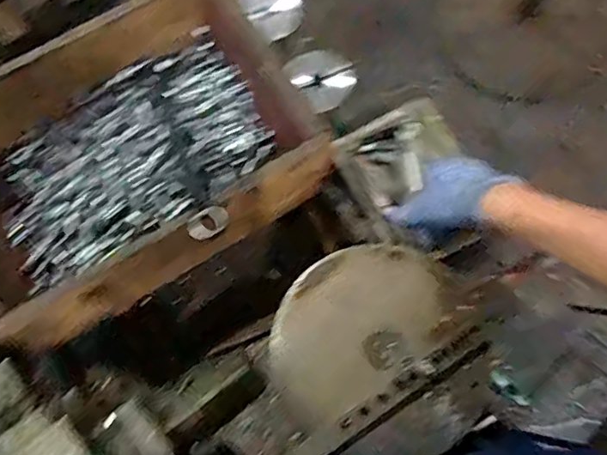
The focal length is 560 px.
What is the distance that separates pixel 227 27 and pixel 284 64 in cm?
7.7

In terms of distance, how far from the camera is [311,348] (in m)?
0.491

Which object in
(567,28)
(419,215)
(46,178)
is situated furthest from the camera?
(567,28)

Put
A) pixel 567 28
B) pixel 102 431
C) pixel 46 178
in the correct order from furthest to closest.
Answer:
pixel 567 28, pixel 46 178, pixel 102 431

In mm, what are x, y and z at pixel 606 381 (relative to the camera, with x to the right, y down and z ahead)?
(371, 190, 705)

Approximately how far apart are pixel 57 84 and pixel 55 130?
0.049 m

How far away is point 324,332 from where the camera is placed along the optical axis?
0.494 m

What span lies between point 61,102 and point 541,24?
1253 mm

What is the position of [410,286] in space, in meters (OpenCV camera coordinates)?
(0.094, 0.052, 0.502)

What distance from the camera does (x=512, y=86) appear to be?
146.8cm

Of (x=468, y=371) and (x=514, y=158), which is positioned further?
(x=514, y=158)

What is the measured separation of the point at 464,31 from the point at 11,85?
1236 mm

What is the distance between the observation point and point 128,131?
59.6 cm

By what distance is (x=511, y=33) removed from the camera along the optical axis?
148.0 cm

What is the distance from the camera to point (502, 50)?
1491mm

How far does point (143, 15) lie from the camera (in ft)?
1.967

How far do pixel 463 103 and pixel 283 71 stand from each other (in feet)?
3.559

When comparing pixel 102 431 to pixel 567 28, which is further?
pixel 567 28

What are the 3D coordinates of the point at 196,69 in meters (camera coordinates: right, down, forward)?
(-0.123, -0.180, 0.634)

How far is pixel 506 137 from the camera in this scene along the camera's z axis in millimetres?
1605

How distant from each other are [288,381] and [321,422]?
4.4 centimetres

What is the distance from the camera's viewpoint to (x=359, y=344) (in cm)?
49.2
